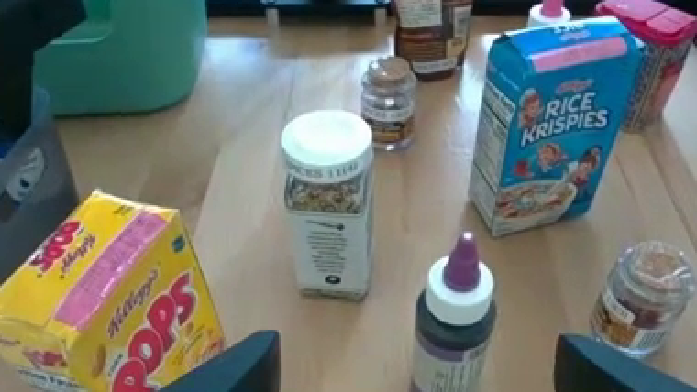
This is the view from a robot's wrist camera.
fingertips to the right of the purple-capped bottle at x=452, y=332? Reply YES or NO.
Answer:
NO
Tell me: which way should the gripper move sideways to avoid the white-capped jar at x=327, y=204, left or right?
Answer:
right
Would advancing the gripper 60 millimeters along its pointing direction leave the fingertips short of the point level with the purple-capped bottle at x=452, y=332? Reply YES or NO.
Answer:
YES
